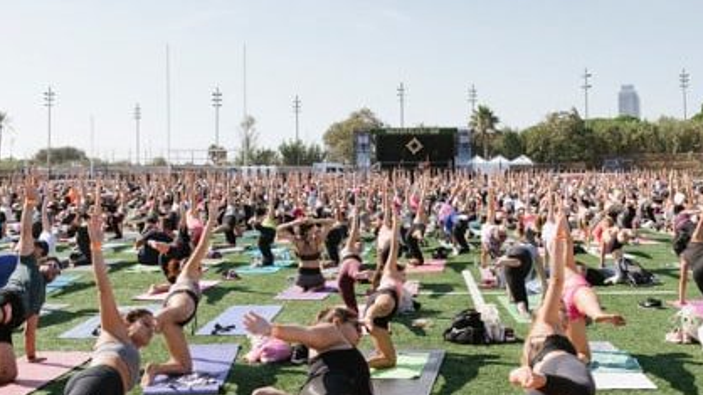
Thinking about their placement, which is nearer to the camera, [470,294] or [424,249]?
[470,294]

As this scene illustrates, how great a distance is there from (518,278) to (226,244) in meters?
14.1

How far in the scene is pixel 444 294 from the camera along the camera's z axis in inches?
578

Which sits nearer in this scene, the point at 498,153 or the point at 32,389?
the point at 32,389

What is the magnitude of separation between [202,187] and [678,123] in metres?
57.1

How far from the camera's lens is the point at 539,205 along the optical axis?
23482mm

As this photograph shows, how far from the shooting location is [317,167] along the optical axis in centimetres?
5610

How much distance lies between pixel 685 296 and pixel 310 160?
6719cm

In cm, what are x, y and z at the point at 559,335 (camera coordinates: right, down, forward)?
(153, 101, 545)

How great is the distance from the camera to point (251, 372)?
30.3ft

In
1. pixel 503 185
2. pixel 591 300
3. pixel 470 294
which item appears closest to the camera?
pixel 591 300

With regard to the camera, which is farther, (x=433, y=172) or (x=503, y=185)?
(x=433, y=172)

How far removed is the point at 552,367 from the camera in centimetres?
505

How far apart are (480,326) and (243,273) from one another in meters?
8.68

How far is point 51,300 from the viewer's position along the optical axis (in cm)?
1505

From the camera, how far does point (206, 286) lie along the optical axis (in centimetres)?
1594

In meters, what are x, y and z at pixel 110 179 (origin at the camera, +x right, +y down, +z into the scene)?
(-16.21, -1.22, 51.33)

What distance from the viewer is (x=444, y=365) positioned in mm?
9335

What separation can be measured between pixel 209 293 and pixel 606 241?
864cm

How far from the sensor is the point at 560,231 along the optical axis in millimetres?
5880

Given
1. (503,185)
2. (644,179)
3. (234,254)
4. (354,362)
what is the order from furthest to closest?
(644,179) > (503,185) > (234,254) > (354,362)

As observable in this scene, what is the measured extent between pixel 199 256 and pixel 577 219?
16.0 metres

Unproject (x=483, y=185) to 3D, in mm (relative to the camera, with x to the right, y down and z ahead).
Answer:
(5997, -527, 34008)
